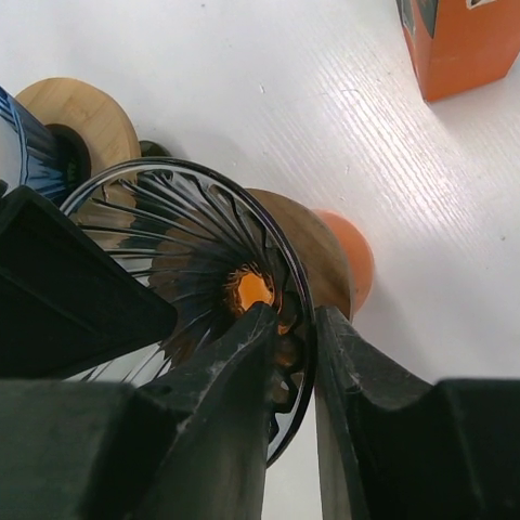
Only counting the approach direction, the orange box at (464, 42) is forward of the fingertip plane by 140 millimetres.
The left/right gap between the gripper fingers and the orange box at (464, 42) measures 85 millimetres right.
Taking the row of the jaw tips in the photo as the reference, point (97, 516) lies below it.
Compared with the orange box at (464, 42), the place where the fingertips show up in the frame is lower.
